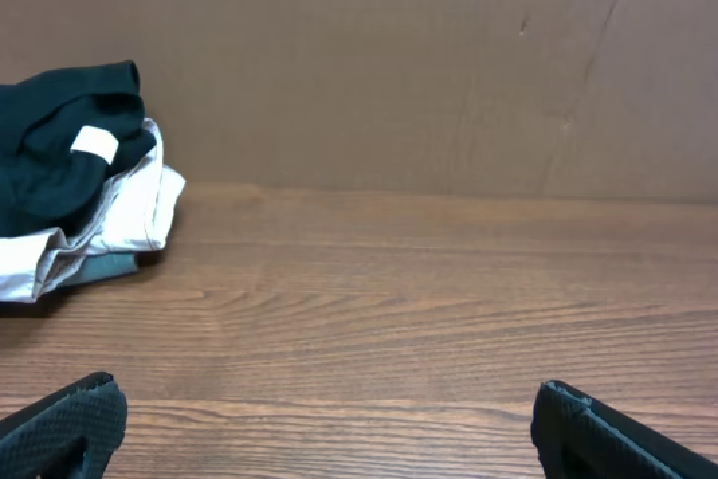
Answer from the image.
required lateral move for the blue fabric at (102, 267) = Left.
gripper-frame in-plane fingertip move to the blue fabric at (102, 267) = 20 centimeters left, 12 centimeters down.
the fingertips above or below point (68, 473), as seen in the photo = Above.
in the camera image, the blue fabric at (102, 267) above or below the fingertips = Above.
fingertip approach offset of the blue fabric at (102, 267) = 26 centimeters.
